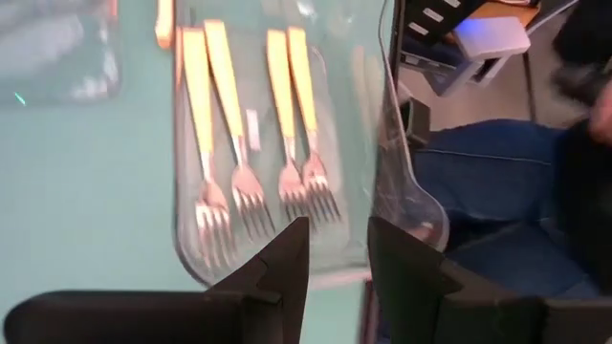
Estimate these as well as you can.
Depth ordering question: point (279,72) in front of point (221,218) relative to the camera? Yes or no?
No

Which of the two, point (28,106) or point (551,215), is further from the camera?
Point (551,215)

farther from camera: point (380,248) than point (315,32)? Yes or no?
No

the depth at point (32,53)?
22.8 cm

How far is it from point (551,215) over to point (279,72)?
55.5 cm

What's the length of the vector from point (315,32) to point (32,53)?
25.4 cm

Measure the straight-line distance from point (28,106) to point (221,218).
15.8 cm

